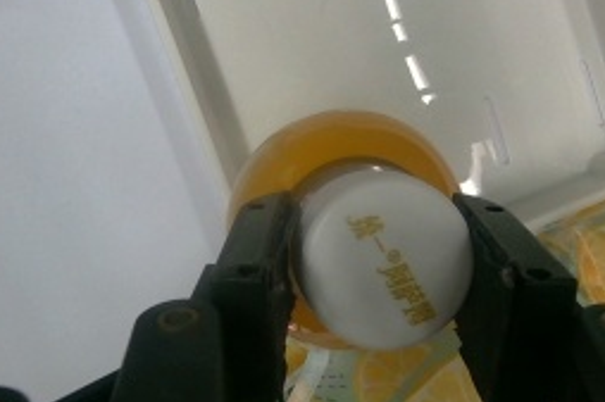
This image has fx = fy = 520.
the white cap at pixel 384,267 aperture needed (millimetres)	31
